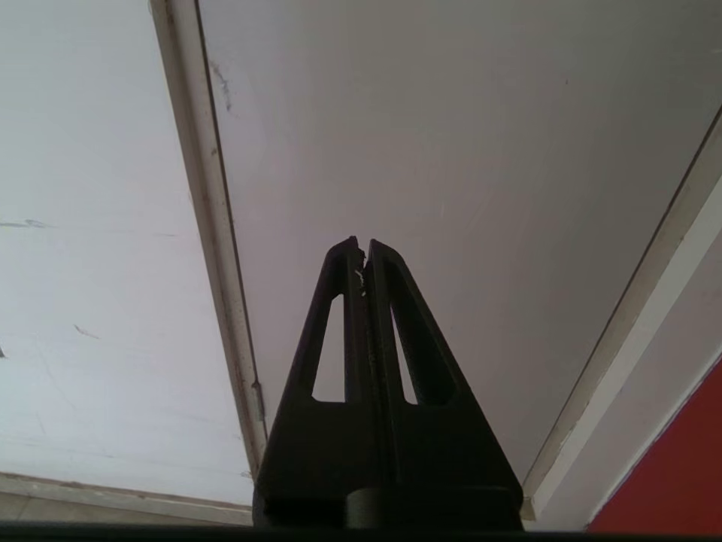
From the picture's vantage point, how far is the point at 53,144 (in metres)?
0.515

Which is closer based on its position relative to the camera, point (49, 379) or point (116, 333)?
point (116, 333)

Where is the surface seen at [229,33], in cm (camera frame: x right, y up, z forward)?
(-12.7, 22.8, 46.2)

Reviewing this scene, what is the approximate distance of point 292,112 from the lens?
0.511m

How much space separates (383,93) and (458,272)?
0.250 meters

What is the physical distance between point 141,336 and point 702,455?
0.781 meters

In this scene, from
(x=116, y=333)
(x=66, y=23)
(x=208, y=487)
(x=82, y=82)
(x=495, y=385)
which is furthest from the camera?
(x=208, y=487)

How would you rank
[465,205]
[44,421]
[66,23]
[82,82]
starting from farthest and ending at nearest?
[44,421] > [465,205] > [82,82] > [66,23]

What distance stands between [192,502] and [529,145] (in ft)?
3.396

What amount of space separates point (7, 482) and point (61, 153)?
1.022 metres

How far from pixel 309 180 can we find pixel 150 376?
18.13 inches

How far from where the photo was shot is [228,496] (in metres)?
1.063

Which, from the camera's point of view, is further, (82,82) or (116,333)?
(116,333)

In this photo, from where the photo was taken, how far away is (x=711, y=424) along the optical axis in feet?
2.112

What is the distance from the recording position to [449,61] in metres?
0.470

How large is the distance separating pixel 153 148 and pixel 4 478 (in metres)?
1.081

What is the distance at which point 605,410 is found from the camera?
0.735 metres

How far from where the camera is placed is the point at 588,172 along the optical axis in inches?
21.13

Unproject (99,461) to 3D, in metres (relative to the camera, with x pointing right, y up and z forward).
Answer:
(-0.568, -0.415, 1.014)

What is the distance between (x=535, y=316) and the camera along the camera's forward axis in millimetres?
677

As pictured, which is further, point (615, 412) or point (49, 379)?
point (49, 379)

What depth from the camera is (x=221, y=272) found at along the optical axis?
0.660 m

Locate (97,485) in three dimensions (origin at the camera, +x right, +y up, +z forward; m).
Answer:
(-0.620, -0.506, 1.096)
